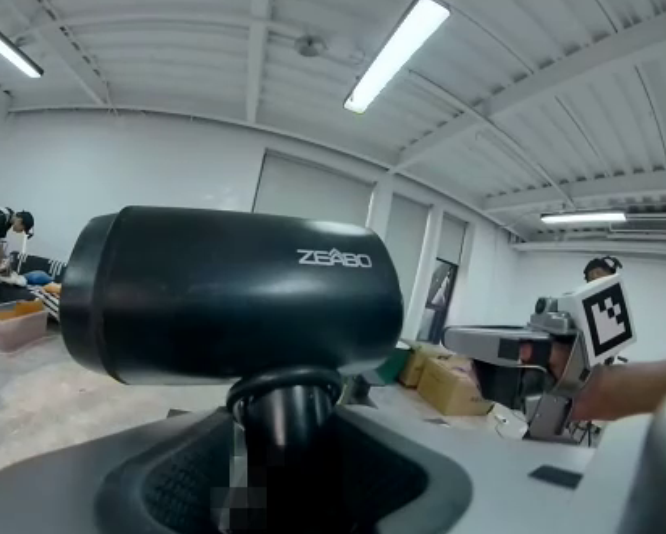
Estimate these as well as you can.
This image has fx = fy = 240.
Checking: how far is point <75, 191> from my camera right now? Estimated at 185.7 centimetres.
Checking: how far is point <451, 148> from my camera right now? Estimated at 266.7 centimetres.
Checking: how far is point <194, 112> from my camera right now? Estimated at 223.5 centimetres.
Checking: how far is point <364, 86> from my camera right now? Estimated at 164.2 centimetres.
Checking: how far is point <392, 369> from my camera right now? Estimated at 276.9 centimetres.
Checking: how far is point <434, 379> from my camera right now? Estimated at 259.1 centimetres.
